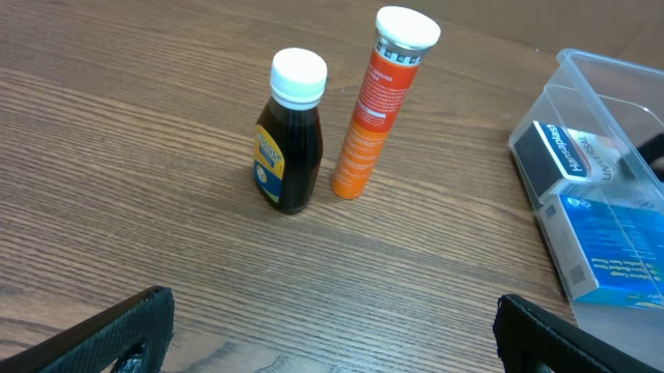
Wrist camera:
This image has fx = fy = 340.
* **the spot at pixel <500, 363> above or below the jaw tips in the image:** below
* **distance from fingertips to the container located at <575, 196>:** 27.1 centimeters
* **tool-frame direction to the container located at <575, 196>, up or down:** down
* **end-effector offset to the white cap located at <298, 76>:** left: 1.7 centimeters, up: 4.8 centimeters, forward: 10.9 centimeters
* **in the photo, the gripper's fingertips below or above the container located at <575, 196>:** below
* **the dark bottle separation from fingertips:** 12.3 centimeters
